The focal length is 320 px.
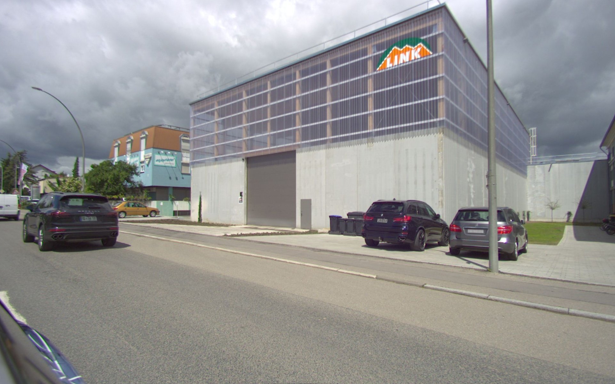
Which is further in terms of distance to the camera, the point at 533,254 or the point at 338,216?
the point at 338,216

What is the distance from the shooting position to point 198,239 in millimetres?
12269

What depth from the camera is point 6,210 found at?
2150 centimetres

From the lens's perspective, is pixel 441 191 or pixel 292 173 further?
pixel 292 173

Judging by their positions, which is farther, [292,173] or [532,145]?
[532,145]

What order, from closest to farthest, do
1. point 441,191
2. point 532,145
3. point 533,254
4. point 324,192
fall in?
point 533,254, point 441,191, point 324,192, point 532,145

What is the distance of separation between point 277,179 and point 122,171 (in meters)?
24.0

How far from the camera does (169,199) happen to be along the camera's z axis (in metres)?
43.0

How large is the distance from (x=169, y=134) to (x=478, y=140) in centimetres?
3716

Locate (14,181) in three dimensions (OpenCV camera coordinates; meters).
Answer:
(-64.88, -2.32, 69.74)

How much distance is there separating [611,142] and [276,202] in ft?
133

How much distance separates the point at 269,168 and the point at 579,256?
21235 mm

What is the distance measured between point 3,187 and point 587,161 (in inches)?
3782

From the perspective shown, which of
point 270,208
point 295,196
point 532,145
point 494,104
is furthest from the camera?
point 532,145

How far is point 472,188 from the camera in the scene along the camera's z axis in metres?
22.3

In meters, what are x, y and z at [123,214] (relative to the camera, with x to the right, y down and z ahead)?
(-5.39, 0.65, 9.29)

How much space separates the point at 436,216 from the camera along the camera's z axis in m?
12.4

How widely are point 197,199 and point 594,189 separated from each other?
1969 inches

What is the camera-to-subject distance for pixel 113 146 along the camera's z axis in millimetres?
50726

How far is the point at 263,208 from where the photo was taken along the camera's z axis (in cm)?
2755

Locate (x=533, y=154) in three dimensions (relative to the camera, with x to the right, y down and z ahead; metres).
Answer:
(34.72, -5.60, 49.73)

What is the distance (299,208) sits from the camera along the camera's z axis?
80.2ft

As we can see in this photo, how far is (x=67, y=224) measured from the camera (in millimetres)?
8182
